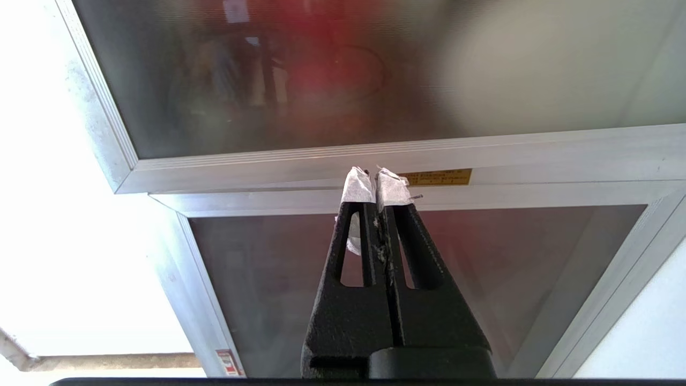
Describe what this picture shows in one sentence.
A black two-fingered gripper with whitish wrapping on its tips is held in front of shiny, framed panels, with a yellow label just behind the tips.

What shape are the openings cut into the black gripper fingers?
Long and narrow, roughly triangular

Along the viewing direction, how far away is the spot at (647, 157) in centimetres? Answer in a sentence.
I'd estimate 34.9cm.

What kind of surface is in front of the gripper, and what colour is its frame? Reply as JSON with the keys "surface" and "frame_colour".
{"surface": "shiny, dark panels", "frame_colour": "silver"}

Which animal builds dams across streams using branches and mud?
The beaver

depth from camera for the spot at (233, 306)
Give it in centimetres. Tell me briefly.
Roughly 48.3cm from the viewpoint.

